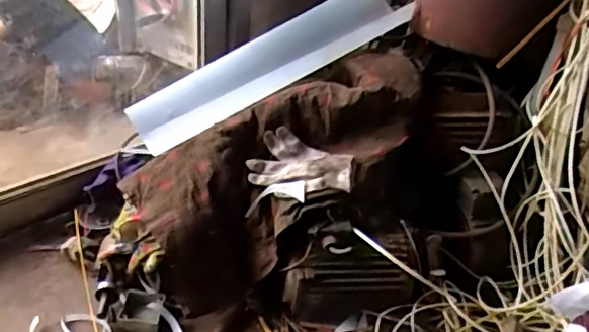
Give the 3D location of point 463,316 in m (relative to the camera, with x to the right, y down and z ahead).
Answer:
(0.314, 0.280, 1.084)

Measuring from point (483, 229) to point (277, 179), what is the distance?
1.357 feet

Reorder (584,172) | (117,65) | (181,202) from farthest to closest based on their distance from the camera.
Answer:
(117,65), (584,172), (181,202)

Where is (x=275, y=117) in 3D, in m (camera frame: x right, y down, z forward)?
(-0.035, -0.089, 1.080)

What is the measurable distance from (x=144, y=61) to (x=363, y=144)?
2.950 feet

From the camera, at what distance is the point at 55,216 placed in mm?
1226

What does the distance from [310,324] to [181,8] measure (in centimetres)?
89.2

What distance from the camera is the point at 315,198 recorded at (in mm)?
1021

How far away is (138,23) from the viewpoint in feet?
4.903

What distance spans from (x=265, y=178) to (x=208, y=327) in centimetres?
29.1

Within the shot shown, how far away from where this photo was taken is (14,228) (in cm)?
119.4

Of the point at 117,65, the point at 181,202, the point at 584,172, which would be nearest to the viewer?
the point at 181,202

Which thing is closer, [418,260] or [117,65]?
[418,260]

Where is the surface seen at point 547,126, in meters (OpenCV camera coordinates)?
(0.465, -0.074, 1.072)

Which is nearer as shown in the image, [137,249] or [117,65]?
[137,249]

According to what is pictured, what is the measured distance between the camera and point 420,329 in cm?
109.8

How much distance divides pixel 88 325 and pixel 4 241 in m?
0.294

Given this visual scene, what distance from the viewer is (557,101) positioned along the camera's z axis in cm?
102.9

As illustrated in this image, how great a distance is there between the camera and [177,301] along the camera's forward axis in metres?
1.090

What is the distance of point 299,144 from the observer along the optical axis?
1.096 meters

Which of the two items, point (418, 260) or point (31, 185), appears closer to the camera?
point (418, 260)

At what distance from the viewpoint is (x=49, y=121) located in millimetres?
1566

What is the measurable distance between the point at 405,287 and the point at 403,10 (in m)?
0.572
